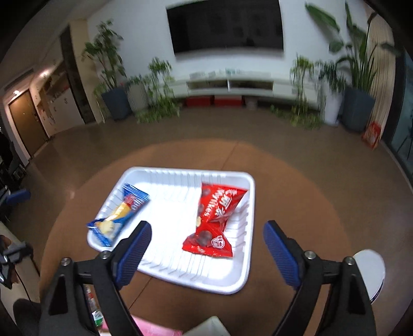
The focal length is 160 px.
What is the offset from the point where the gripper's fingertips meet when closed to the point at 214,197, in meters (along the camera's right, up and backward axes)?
(0.008, 0.014, -0.072)

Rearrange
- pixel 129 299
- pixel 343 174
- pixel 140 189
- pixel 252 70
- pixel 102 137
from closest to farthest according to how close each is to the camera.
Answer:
pixel 129 299 < pixel 140 189 < pixel 343 174 < pixel 252 70 < pixel 102 137

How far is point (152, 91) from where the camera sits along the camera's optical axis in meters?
1.656

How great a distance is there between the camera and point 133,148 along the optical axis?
140.7 centimetres

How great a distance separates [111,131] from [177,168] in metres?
2.100

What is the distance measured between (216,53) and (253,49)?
454 millimetres

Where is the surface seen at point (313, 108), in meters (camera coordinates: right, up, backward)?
(1.190, 0.810, -1.349)

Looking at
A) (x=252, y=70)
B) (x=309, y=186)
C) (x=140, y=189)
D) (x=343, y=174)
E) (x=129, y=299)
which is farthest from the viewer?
(x=252, y=70)

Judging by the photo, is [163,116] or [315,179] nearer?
[315,179]

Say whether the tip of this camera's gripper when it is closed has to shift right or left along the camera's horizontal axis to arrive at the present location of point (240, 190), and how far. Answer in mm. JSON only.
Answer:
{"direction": "right", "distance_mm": 43}

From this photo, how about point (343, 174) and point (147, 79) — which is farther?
point (147, 79)

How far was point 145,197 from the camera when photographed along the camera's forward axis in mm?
270

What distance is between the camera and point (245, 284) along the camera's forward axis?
162 millimetres

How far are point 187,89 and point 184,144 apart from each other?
5.291ft

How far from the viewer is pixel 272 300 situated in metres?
0.140

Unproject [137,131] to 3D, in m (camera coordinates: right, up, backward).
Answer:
(-0.825, 0.564, -1.659)

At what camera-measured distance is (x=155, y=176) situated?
0.300m

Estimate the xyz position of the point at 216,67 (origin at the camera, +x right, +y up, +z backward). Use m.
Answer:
(0.103, 1.393, -1.589)

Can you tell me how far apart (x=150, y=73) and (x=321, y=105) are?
2209mm

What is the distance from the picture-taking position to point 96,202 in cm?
29.8

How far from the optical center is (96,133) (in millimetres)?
2000

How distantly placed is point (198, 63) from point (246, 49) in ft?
2.067

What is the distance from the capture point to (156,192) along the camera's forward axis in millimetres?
296

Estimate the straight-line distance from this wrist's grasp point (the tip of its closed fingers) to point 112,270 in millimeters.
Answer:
87

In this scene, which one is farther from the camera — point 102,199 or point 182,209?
point 102,199

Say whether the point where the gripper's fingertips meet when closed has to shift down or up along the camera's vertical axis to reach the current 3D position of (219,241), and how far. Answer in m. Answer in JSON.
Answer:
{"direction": "down", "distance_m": 0.041}

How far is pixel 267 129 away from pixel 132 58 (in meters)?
2.081
